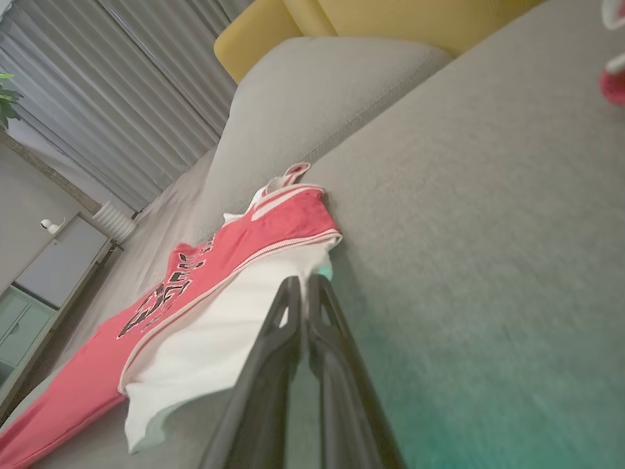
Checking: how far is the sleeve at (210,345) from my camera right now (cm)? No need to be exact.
Roughly 16 cm from the viewpoint.
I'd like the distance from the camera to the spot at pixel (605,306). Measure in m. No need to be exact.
It's 0.10 m away.
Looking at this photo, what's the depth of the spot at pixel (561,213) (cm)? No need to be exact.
Looks like 14 cm.
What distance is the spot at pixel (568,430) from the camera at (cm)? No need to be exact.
I'd say 9 cm.
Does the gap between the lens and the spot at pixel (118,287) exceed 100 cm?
yep
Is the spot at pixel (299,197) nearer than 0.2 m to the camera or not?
nope
